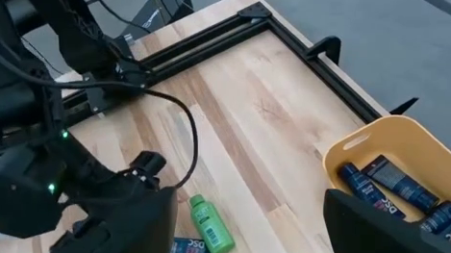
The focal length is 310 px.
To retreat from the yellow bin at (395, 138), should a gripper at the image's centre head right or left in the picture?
left
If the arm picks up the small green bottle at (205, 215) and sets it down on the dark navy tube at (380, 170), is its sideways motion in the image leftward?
no
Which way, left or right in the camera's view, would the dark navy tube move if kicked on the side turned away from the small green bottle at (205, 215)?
left
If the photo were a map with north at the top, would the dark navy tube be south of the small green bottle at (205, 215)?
no
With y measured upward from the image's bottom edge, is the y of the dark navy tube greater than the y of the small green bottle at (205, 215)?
yes
